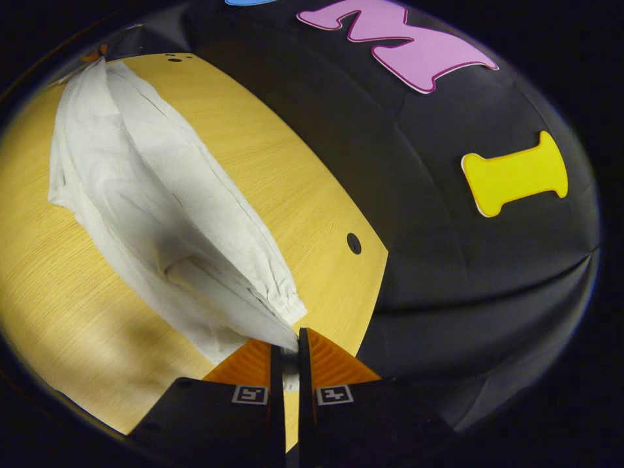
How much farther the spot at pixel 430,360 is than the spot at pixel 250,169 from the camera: 7.3 centimetres.
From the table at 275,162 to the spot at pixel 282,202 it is 11.0 centimetres.
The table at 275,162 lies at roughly 39.7 centimetres from the camera.
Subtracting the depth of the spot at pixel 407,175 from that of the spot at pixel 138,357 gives -35.0 centimetres.
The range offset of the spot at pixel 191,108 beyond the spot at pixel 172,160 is 8.7 centimetres.
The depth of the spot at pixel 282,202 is 35.7 centimetres.
